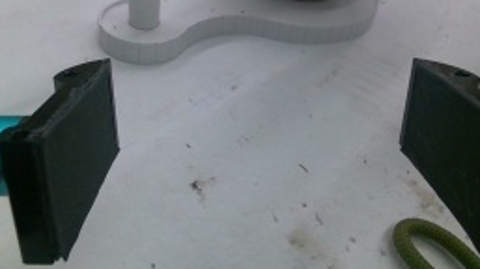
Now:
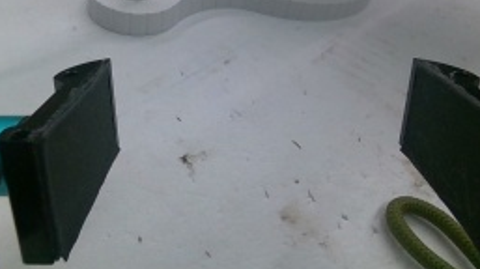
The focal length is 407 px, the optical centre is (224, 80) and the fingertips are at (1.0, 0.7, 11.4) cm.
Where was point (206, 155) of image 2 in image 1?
[215, 181]
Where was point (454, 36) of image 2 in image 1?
[457, 54]
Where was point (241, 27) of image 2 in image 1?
[247, 52]
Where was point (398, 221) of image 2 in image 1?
[405, 243]
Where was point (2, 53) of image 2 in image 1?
[18, 85]
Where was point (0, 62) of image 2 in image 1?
[17, 95]
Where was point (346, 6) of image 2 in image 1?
[349, 28]
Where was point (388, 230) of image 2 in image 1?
[396, 252]
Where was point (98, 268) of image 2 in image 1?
out of view
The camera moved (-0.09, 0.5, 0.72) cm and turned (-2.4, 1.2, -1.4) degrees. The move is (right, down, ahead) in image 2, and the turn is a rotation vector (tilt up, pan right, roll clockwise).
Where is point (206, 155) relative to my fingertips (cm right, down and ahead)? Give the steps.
Same point in image 1: (215, 181)
Lens distortion: small
With the camera's turn undone = (215, 181) rotated by (2.4, -1.2, 1.4) degrees = (204, 163)
Shift in y = 163 - 155 = 8 px, too small to triangulate
Depth: about 18.8 cm
Right of the camera = (x - centre x) * depth / focal length = (206 - 224) * 18.8 / 407 = -0.8 cm
Down from the camera = (y - centre y) * depth / focal length = (155 - 80) * 18.8 / 407 = 3.5 cm
From the fingertips = (right, down, depth) - fingertips = (-0.8, 3.5, 18.8) - (1.0, 0.7, 11.4) = (-1.8, 2.8, 7.4) cm
Between the fingers? no
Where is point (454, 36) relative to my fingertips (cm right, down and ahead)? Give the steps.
Same point in image 1: (457, 54)
Lens distortion: small
With the camera's turn undone = (457, 54) rotated by (2.4, -1.2, 1.4) degrees = (447, 43)
Shift in x = 447 - 454 = -7 px, too small to triangulate
Depth: about 31.6 cm
Right of the camera: about 18.0 cm
Down from the camera: about -3.5 cm
From the fingertips = (right, down, depth) - fingertips = (18.0, -3.5, 31.6) - (1.0, 0.7, 11.4) = (17.0, -4.2, 20.2) cm
Between the fingers? no
